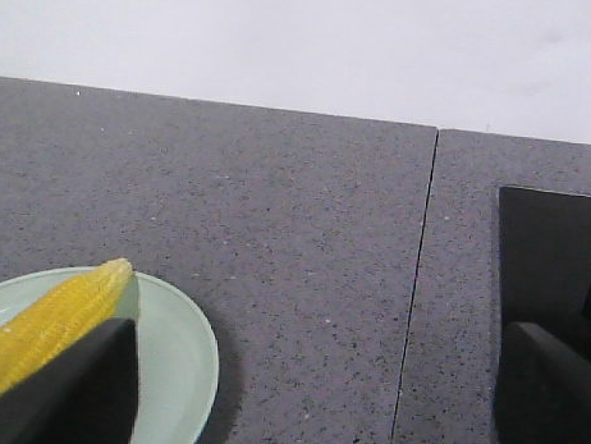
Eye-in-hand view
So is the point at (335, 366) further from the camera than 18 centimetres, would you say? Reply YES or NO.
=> YES
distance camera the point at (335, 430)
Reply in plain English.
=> About 36.5 centimetres.
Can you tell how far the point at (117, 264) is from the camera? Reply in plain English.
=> That's 42.3 centimetres.
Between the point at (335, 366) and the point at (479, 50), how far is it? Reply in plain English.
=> That's roughly 35.4 centimetres.
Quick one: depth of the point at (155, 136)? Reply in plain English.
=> 64.3 centimetres or so.
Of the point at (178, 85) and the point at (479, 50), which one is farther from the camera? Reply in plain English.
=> I think the point at (178, 85).
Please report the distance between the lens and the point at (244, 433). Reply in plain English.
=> 36.6 centimetres or so.
